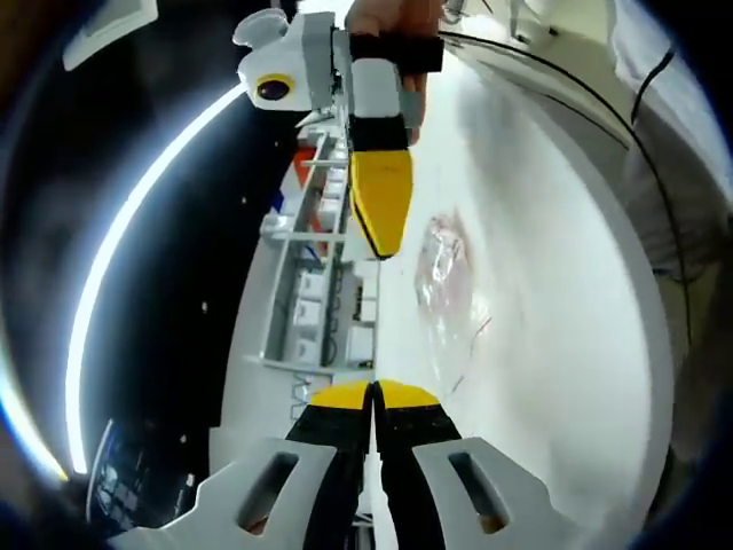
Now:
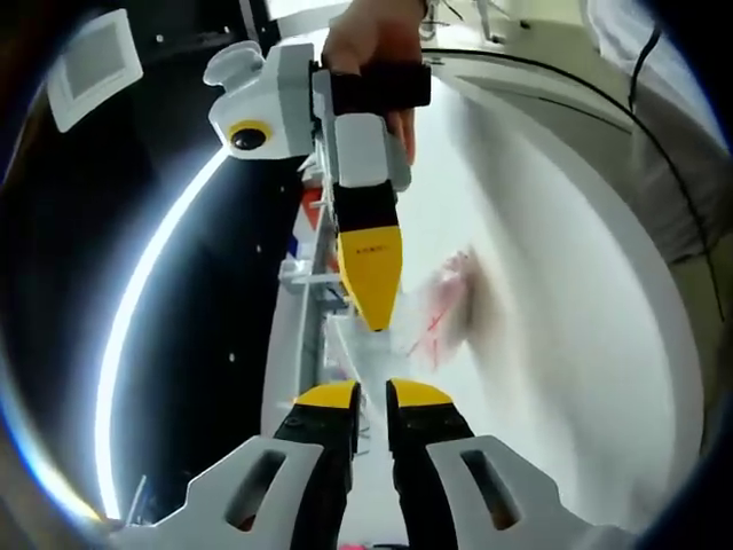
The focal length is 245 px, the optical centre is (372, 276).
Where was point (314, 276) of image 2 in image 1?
[295, 233]
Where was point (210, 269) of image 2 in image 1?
[193, 215]
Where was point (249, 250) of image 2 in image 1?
[234, 200]
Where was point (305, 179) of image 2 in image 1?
[300, 137]
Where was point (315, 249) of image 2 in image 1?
[300, 206]
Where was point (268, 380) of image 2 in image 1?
[237, 333]
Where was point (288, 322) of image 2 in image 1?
[263, 276]
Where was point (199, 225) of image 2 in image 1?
[189, 170]
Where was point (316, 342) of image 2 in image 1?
[288, 298]
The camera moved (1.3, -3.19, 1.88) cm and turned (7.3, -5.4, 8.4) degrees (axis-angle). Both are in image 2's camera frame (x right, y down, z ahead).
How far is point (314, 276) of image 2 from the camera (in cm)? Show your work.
Same point in image 1: (295, 233)
Lens distortion: small
Corrected for the turn = (295, 233) rotated by (-7.3, 5.4, -8.4) degrees = (317, 275)
Disparity in x = 317 - 314 = 3 px, too small to triangulate
Estimated depth ≈ 326.1 cm
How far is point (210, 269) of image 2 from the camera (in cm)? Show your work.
Same point in image 1: (193, 215)
Lens distortion: too large to triangulate
Estimated depth ≈ 268.1 cm
